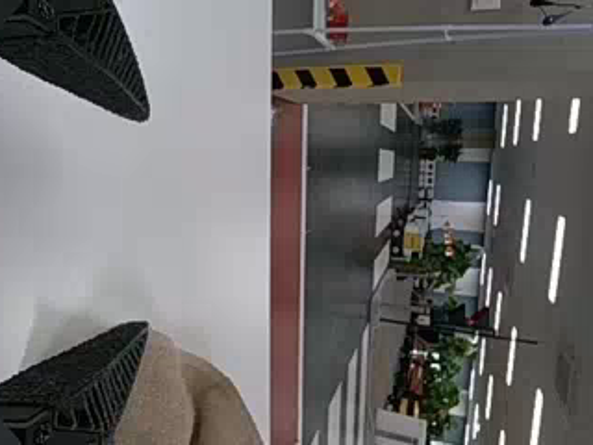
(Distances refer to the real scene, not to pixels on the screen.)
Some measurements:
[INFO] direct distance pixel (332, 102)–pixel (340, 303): 8.3 ft
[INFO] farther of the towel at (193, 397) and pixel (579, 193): pixel (579, 193)
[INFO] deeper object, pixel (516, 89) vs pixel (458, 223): pixel (458, 223)
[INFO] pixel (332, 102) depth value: 9.0 ft
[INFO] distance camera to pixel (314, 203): 11.3 ft
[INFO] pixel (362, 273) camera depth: 19.0 ft
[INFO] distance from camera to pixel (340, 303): 15.0 ft
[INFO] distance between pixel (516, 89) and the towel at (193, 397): 7.6 ft
